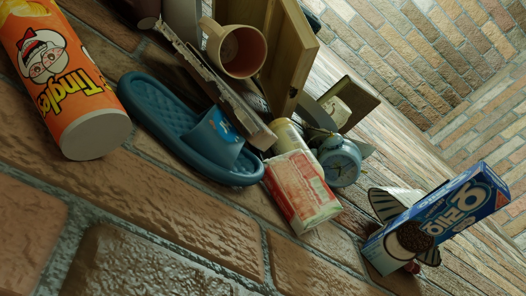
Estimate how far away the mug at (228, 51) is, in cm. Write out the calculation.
Endpoints: (205, 48), (267, 48)
Real span ~ 10.2 cm
Span in the image = 267 - 205 = 62 px
Focal length ~ 380 px
Depth = focal length * real span / span in the image = 380 * 10.2 / 62 = 62.5 cm
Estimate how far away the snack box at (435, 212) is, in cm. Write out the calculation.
Endpoints: (370, 263), (499, 177)
Real span ~ 23.4 cm
Span in the image = sqrt((499 - 370)**2 + (263 - 177)**2) = 155 px
Depth = focal length * real span / span in the image = 380 * 23.4 / 155 = 57.4 cm
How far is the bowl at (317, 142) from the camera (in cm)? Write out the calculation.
Endpoints: (305, 132), (375, 150)
Real span ~ 15.2 cm
Span in the image = sqrt((375 - 305)**2 + (150 - 132)**2) = 72 px
Depth = focal length * real span / span in the image = 380 * 15.2 / 72 = 80.2 cm
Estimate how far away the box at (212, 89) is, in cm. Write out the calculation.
Endpoints: (158, 20), (269, 146)
Real span ~ 25.1 cm
Span in the image = sqrt((269 - 158)**2 + (146 - 20)**2) = 168 px
Depth = focal length * real span / span in the image = 380 * 25.1 / 168 = 56.8 cm
